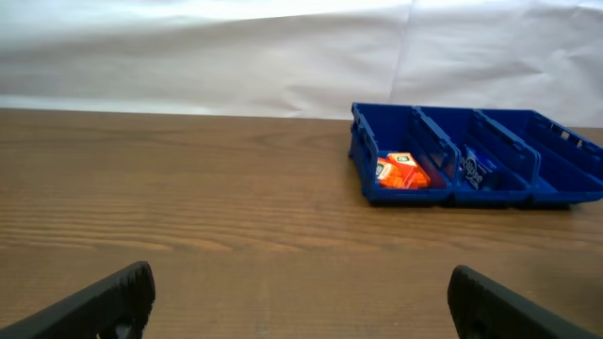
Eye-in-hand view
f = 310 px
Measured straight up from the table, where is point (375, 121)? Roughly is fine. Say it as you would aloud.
fifty-three millimetres
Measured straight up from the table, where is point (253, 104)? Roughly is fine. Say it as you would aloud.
twenty-five millimetres
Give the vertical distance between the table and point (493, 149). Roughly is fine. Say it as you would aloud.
forty-eight millimetres
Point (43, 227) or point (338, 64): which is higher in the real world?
point (338, 64)
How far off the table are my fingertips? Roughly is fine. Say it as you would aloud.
one hundred sixty millimetres
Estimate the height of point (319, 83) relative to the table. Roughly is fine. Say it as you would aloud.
seventy-one millimetres
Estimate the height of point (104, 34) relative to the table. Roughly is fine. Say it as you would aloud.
one hundred thirty-nine millimetres
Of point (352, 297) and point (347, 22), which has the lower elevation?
point (352, 297)
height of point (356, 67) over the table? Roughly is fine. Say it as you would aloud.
one hundred four millimetres
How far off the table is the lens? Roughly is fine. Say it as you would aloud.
two hundred forty-three millimetres
